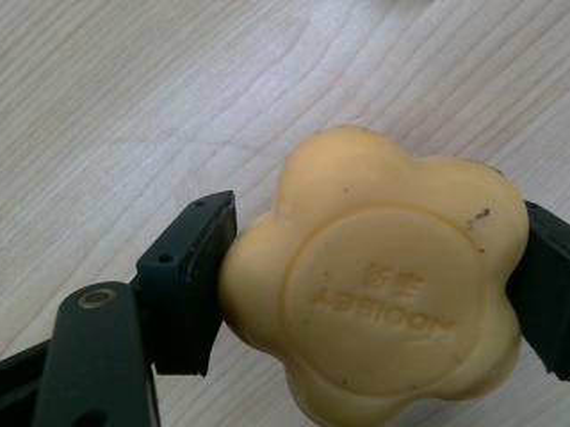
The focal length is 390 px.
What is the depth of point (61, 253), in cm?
13.9
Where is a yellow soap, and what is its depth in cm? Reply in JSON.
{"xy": [369, 267], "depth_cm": 6.1}
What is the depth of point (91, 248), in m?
0.14
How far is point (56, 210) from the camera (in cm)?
13.6
